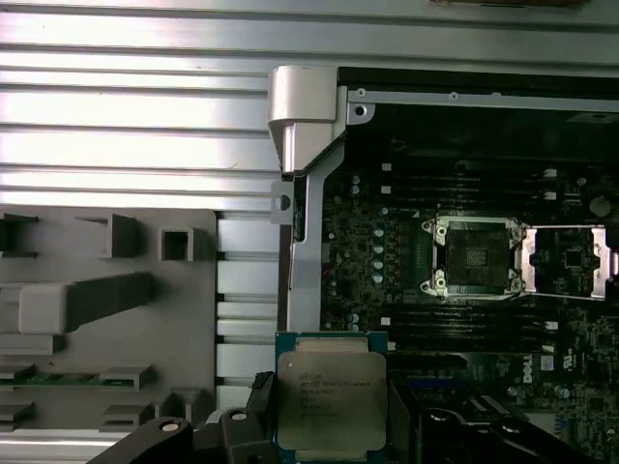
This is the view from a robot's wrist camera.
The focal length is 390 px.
distance the spot at pixel 146,294 and the cpu @ 331,400
about 26.2 centimetres
How far does the camera sit from the spot at pixel 280,313?
about 35.0 centimetres
From the camera, how far is the spot at pixel 339,249?
about 35.0 centimetres
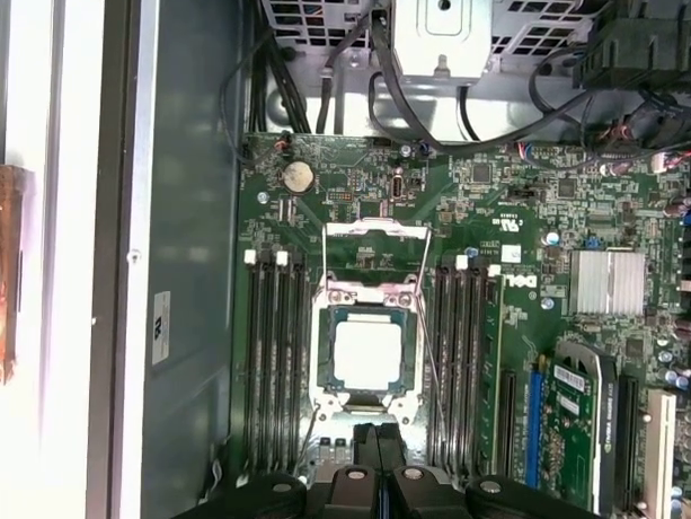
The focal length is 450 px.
distance the motherboard @ 488,209 and the cpu @ 365,354
about 12.8 centimetres
How far does the camera sit from the cpu @ 365,354?
about 29.5 centimetres
From the camera, how far is the spot at pixel 525,359?
about 30.2 centimetres
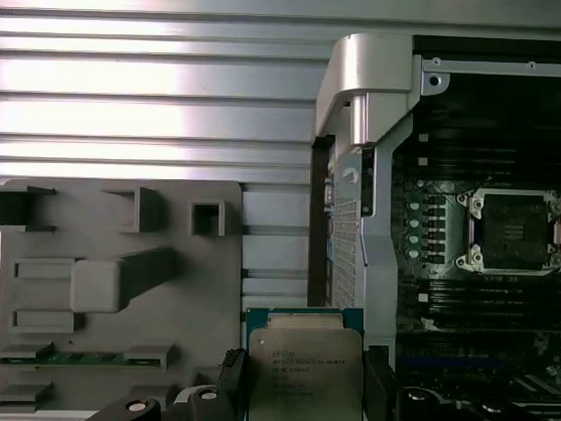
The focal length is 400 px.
distance the cpu @ 304,376 and the spot at pixel 5,129
about 37.5 centimetres
How far does the camera sit from the cpu @ 304,376?
about 14.9 centimetres
From the camera, how far is the spot at pixel 104,130?
about 37.2 centimetres
